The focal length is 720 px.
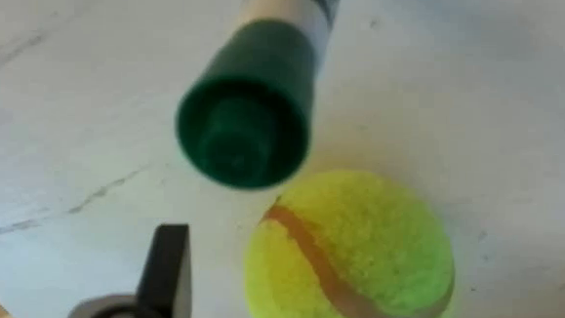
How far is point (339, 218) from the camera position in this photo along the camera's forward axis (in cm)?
19.2

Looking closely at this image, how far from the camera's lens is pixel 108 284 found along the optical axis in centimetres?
27.6

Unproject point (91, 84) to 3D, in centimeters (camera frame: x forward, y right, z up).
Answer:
(22.4, -6.1, 2.4)

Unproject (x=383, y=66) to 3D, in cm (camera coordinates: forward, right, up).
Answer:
(20.7, 2.9, 2.7)

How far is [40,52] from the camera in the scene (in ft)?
0.723

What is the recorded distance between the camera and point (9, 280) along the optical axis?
28.4 centimetres

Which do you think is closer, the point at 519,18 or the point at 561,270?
the point at 519,18

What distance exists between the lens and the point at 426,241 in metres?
0.195

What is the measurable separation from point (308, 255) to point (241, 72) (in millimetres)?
108

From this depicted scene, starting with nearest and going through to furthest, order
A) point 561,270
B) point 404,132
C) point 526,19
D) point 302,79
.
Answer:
point 302,79 → point 526,19 → point 404,132 → point 561,270

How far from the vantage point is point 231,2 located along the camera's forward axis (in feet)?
0.663

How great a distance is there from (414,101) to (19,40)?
122 mm

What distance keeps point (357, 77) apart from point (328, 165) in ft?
0.107

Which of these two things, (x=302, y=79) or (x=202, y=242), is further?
(x=202, y=242)

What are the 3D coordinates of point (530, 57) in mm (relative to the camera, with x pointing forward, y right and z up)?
(199, 68, 28)

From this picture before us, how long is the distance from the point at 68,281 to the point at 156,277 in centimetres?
16.2

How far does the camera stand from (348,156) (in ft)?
0.740

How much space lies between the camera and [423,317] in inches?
7.58

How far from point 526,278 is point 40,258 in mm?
177

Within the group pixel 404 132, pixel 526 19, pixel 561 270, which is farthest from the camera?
pixel 561 270

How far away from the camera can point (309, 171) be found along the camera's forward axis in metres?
0.231

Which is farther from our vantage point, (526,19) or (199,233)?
(199,233)

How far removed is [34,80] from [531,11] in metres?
0.150
